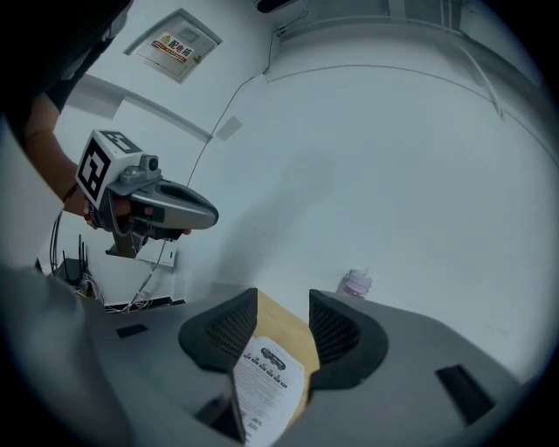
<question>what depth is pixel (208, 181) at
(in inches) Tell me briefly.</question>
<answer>Roughly 36.6 inches from the viewpoint.</answer>
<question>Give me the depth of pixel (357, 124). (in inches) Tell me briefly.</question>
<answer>Depth: 17.8 inches.</answer>
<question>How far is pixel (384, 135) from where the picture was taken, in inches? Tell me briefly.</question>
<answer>I'd estimate 15.5 inches.</answer>
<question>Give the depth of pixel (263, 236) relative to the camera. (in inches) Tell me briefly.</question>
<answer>Roughly 24.2 inches from the viewpoint.</answer>
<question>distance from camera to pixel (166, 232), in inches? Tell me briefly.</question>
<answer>6.8 inches from the camera.</answer>
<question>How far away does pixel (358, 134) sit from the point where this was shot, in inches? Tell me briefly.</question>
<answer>That's 17.7 inches.</answer>
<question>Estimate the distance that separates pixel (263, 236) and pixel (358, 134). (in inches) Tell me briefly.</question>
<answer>Best guess: 24.4 inches.</answer>
